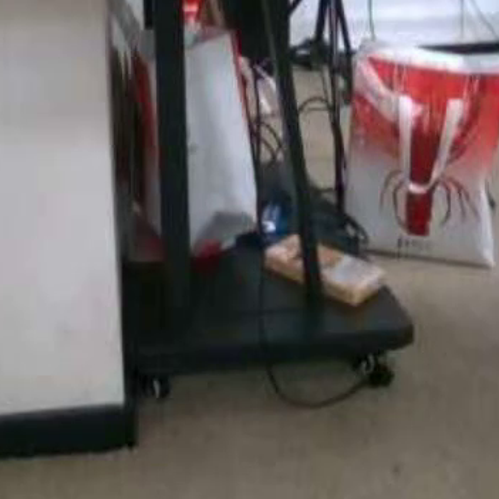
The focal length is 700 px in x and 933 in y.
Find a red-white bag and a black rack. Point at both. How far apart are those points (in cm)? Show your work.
Red-white bag: pixel (431, 111), depth ≈ 129.0 cm
Black rack: pixel (208, 313), depth ≈ 104.6 cm
Offset across the image ≈ 49.0 cm
Depth offset = 129.0 - 104.6 = 24.4 cm
Distance = √(offset across the image² + depth offset²) = √(49.0² + 24.4²) = 54.7 cm
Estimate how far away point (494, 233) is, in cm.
146.3
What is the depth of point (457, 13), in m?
3.00
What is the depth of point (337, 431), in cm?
93.9
